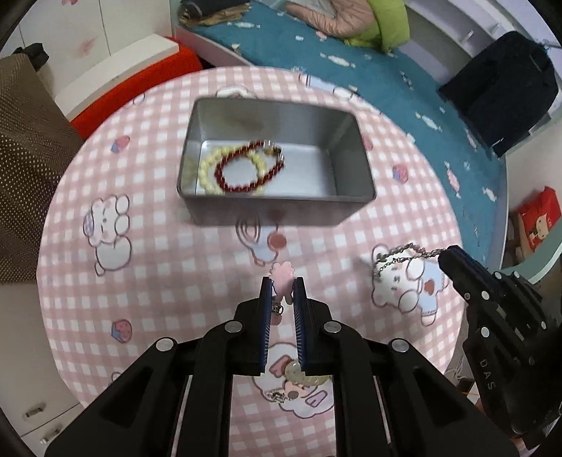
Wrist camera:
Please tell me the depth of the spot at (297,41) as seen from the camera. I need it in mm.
The depth is 764 millimeters.
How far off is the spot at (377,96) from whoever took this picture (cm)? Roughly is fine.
74 centimeters from the camera.
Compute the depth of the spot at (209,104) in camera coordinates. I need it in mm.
Looks like 163 millimeters.
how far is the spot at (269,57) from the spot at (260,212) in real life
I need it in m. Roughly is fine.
About 0.82 meters apart.
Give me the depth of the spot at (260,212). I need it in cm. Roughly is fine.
About 17 centimeters.
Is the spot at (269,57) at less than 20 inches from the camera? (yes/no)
No
